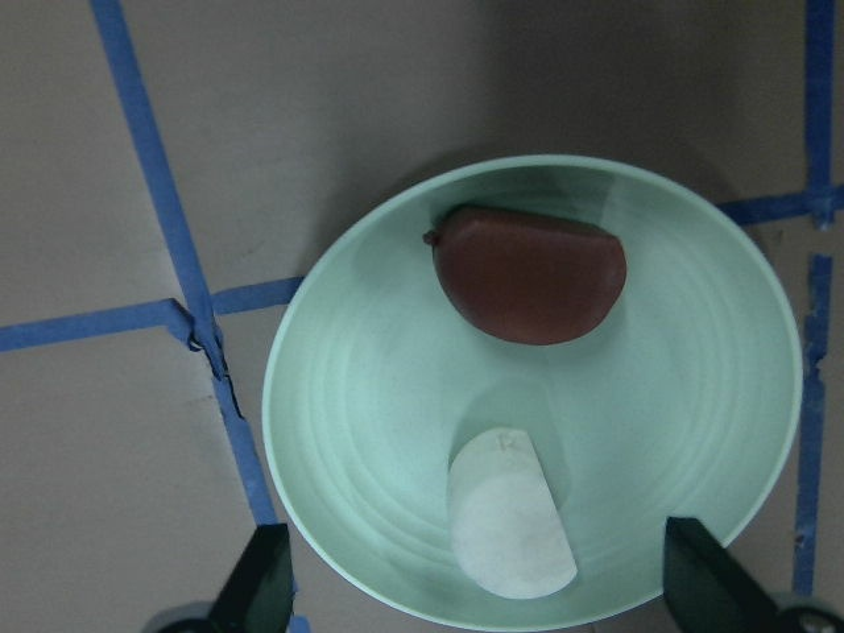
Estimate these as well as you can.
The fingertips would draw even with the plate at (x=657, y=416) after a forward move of 9 cm.
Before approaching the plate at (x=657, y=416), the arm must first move 8 cm to the right and 1 cm up.
